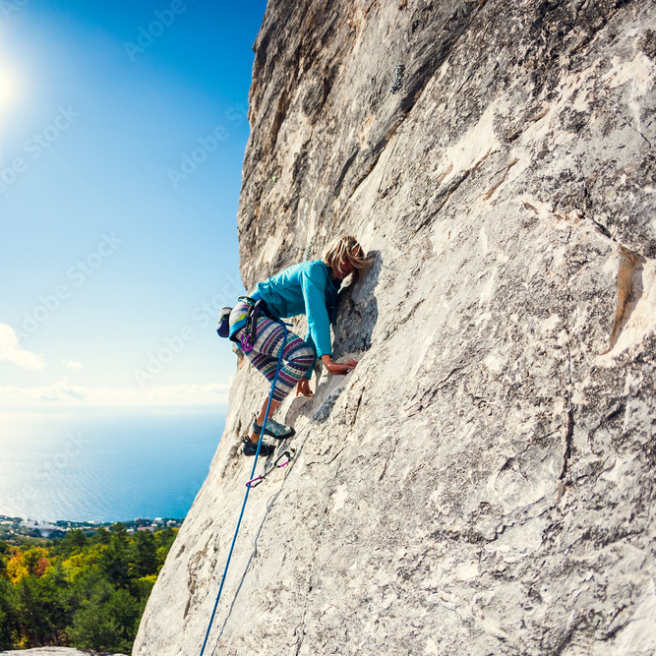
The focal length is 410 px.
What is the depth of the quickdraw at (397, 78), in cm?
452.3
